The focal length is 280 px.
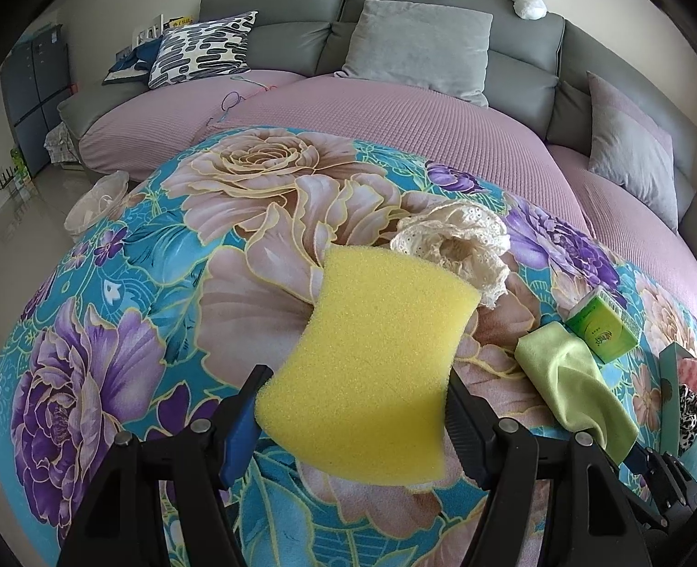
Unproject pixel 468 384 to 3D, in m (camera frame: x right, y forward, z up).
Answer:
(0.075, 0.158, -0.063)

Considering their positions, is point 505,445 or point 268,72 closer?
point 505,445

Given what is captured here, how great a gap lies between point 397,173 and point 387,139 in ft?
0.368

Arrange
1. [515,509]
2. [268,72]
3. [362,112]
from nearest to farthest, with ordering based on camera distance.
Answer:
1. [515,509]
2. [362,112]
3. [268,72]

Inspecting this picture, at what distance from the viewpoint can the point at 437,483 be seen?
0.124 meters

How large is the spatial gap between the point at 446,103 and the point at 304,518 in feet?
2.271

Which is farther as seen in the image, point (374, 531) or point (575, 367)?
point (575, 367)

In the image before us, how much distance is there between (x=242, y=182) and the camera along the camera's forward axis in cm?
25.7

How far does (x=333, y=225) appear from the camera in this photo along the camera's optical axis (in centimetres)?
22.9

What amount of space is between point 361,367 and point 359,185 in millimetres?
208

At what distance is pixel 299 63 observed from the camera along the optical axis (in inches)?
30.15

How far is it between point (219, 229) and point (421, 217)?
0.158 metres

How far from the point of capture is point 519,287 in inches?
8.27

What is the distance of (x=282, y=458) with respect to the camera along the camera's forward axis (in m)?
0.128

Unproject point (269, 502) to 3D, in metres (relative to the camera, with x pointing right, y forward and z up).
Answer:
(-0.042, 0.111, -0.114)

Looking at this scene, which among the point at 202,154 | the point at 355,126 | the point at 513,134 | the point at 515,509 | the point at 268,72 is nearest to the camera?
the point at 515,509

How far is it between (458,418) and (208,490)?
0.080 meters

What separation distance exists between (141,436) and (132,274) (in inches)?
5.10

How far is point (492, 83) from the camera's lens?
58.7cm

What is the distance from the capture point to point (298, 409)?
0.090 m

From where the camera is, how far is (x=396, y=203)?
0.839 feet

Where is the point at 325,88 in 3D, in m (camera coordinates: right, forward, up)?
(-0.051, 0.516, 0.431)
